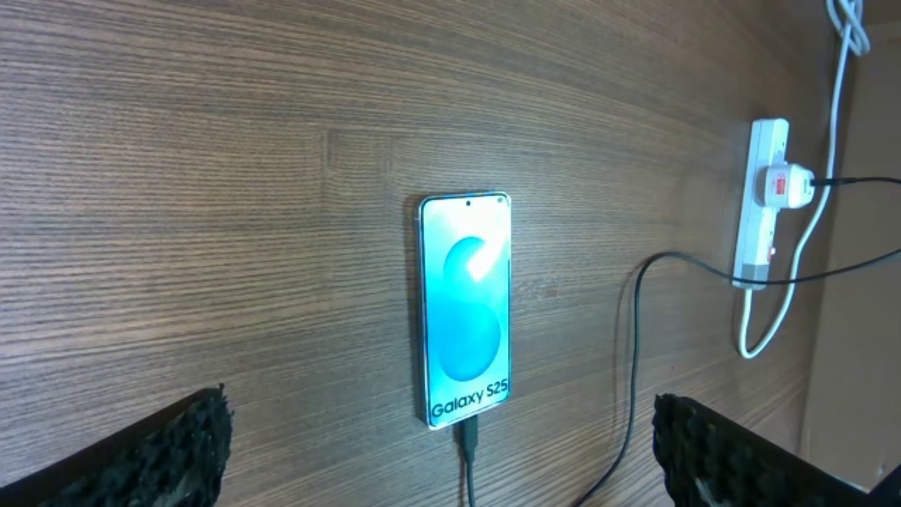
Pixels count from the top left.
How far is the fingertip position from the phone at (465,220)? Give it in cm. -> about 19.1 cm
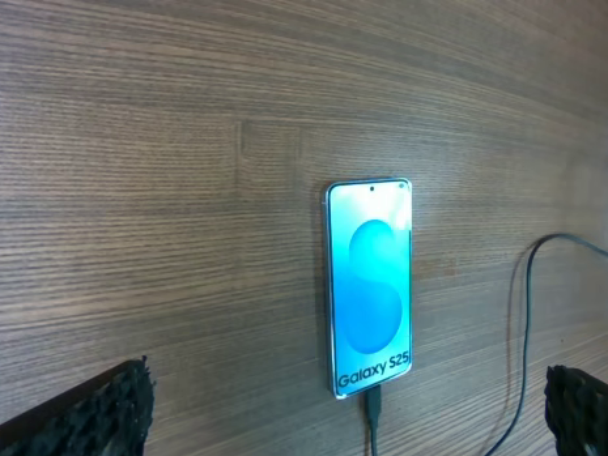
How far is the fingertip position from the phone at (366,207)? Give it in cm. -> about 18.9 cm
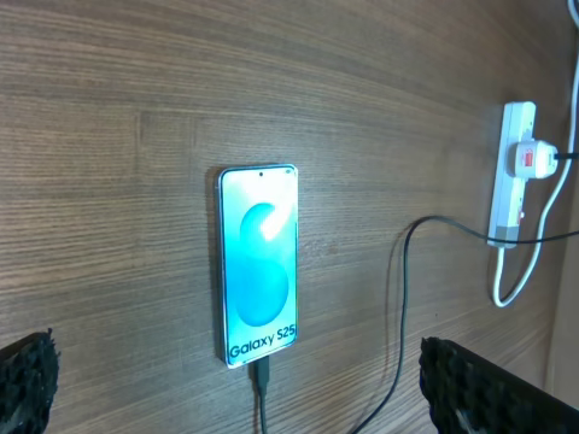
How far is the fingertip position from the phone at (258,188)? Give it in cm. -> about 19.1 cm
